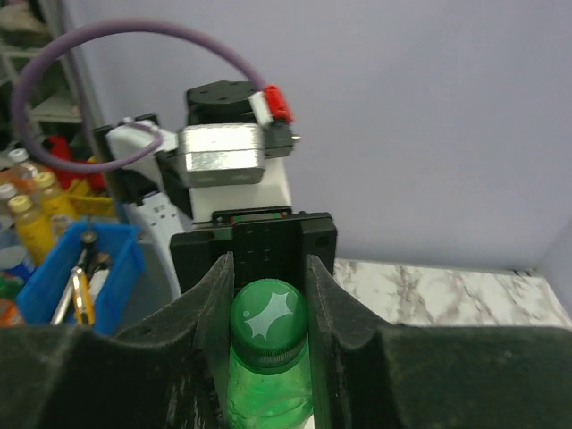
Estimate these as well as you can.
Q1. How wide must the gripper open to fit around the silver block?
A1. 2.9cm.

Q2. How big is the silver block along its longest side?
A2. 4.1cm.

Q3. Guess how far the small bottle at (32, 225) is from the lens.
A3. 69.5cm.

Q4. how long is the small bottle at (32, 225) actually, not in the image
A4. 13.0cm.

